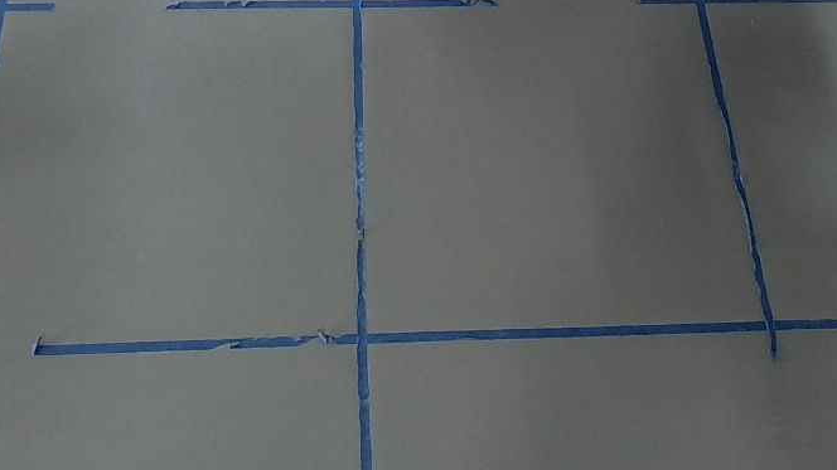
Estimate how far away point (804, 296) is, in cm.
87.7
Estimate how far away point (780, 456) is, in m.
0.81
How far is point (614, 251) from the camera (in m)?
0.89
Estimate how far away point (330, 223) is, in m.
0.88
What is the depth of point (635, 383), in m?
0.83
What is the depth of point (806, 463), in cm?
80.6
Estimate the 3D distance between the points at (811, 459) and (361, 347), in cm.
43.0
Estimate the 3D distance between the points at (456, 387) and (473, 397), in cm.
1.8
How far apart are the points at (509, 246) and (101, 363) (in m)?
0.41
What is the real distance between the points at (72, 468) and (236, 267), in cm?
23.2
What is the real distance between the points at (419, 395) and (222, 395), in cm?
18.2
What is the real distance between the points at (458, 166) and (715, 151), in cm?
27.8
